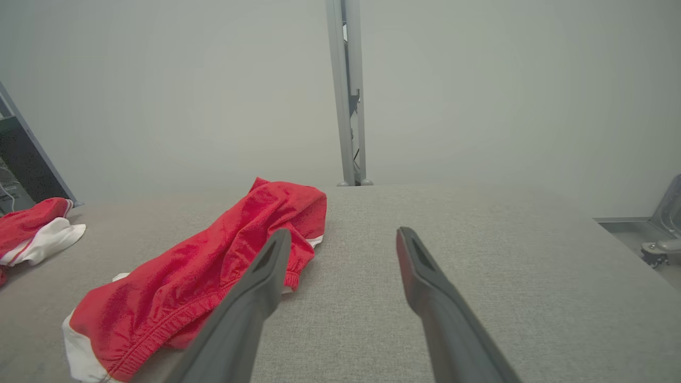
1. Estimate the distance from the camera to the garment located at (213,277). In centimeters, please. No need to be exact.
26 centimeters
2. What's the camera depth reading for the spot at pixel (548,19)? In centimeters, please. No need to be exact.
57 centimeters
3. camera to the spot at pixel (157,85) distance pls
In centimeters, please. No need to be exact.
71 centimeters
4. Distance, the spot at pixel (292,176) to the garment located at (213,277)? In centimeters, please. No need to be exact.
58 centimeters
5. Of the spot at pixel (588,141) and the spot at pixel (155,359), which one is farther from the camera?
The spot at pixel (588,141)
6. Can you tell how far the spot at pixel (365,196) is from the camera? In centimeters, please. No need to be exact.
48 centimeters
